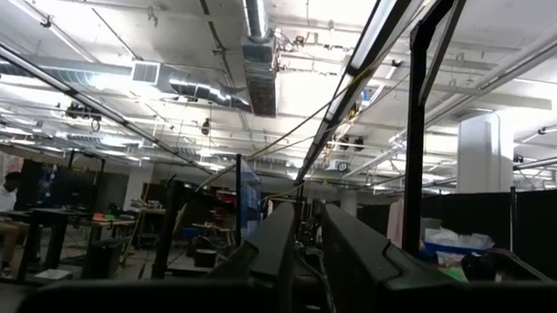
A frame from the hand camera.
- What's the distance to the spot at (445, 266) from the camera position? Answer in m.
- 2.23 metres
- Would the spot at (204, 23) be more than 6 metres from the camera in this shot? (yes/no)
- no
- Less than 3 metres from the camera: is that where the spot at (357, 181) is? (yes/no)
- no
- i need the depth for the spot at (488, 186)
Answer in m.
- 3.54 metres
- How far back from the lens is the spot at (329, 194)? Answer in m.
- 5.53 metres
- Distance of the spot at (204, 23) relative to the spot at (329, 194)? Answer in m.
- 3.58 metres
- Taking depth into account, what's the distance between the spot at (445, 266) and the spot at (357, 181)? Answer in m.
- 3.42 metres
- depth from camera for the spot at (328, 186)
Answer in m.
- 5.55 metres
